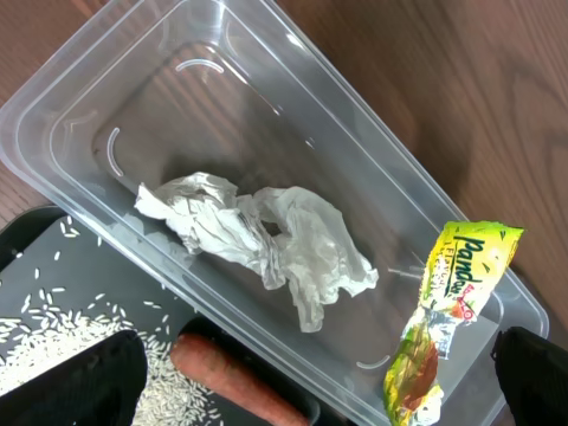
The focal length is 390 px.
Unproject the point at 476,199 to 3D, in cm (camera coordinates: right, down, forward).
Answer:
(17.8, -1.3, 34.1)

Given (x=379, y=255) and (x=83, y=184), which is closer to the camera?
(x=83, y=184)

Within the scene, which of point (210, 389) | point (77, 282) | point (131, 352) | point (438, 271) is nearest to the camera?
point (131, 352)

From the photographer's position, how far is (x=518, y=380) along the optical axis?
8.2 centimetres

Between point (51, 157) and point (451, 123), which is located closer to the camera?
point (51, 157)

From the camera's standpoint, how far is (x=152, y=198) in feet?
0.76

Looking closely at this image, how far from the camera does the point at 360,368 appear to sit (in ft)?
1.07

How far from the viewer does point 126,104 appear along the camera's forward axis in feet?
0.85

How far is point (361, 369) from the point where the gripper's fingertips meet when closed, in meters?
0.26

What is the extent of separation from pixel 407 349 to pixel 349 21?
245mm

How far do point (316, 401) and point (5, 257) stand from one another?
0.783 feet

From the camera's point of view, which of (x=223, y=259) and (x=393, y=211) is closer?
(x=223, y=259)

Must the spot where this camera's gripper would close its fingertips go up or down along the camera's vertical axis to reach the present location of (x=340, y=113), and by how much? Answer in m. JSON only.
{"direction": "up", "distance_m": 0.091}

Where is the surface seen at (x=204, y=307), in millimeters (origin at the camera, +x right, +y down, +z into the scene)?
(-40, 48, 199)

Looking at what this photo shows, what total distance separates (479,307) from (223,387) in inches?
7.14

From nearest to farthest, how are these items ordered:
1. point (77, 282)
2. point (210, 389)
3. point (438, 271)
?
point (438, 271), point (77, 282), point (210, 389)

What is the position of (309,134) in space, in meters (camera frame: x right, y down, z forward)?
(0.020, -0.060, 0.294)

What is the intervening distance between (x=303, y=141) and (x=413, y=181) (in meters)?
0.10

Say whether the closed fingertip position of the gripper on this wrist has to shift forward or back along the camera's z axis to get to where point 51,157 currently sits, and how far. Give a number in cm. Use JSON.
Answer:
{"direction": "forward", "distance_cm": 8.3}

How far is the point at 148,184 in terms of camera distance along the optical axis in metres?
0.27

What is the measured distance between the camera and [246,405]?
27.9cm

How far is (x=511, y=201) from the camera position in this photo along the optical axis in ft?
1.16

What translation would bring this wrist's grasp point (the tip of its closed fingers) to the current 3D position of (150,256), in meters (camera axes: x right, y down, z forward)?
(-0.071, -0.013, 0.096)

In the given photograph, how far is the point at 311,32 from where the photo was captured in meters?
0.29

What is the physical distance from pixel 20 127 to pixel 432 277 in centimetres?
21.8

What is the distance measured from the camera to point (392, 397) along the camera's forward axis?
23.5cm

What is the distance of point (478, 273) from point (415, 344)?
0.194 feet
